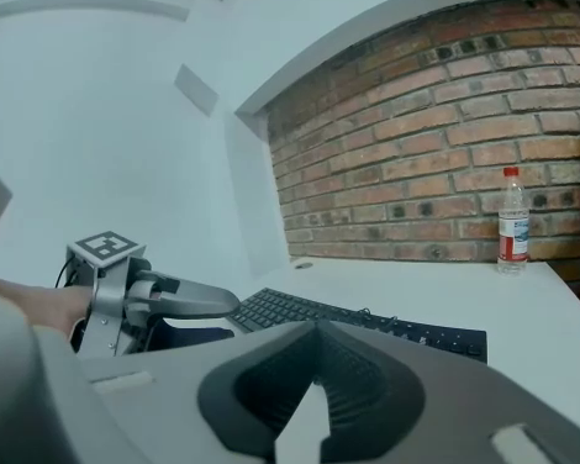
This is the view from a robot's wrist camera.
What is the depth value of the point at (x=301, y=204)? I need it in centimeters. 81.4cm from the camera.
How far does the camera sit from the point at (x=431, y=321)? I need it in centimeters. Roughly 24.3cm from the viewpoint.
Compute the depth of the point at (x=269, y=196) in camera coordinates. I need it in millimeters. Approximately 915mm.
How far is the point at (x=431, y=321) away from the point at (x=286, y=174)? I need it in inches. Around 30.9in, point to point.
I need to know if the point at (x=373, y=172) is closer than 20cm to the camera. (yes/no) No
